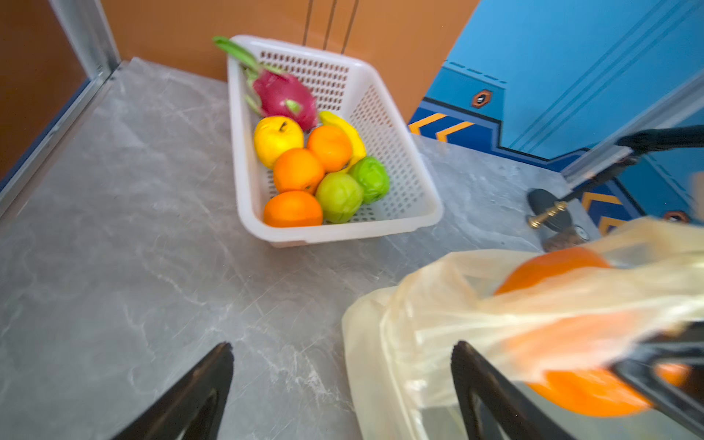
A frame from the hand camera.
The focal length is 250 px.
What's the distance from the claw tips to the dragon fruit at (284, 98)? 376 millimetres
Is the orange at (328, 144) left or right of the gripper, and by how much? left 26 millimetres
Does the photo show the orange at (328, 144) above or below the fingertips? above
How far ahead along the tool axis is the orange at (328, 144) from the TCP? 344 millimetres
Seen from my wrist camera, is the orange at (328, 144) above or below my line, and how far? up 5 millimetres
